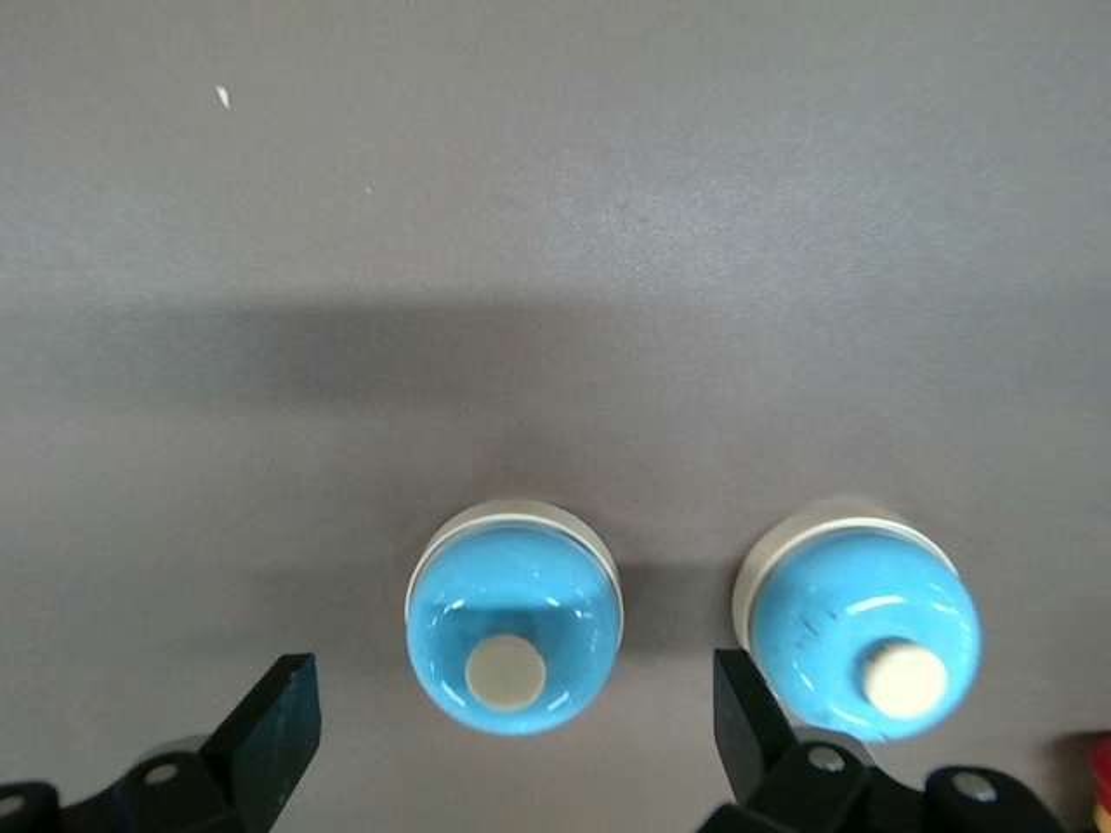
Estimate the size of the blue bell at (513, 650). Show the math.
Real size ~ 6.2 cm
Edges: (513, 500), (513, 734)
Size in pixels = 734 - 500 = 234 px
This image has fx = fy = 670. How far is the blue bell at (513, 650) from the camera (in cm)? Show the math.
Distance from the camera = focal length * real size / size in pixels = 670 * 6.2 / 234 = 17.8 cm
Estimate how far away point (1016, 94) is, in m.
0.176
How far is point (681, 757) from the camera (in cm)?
21.4
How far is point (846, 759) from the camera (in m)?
0.102
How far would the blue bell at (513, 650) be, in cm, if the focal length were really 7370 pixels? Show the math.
Distance from the camera = focal length * real size / size in pixels = 7370 * 6.2 / 234 = 195.3 cm
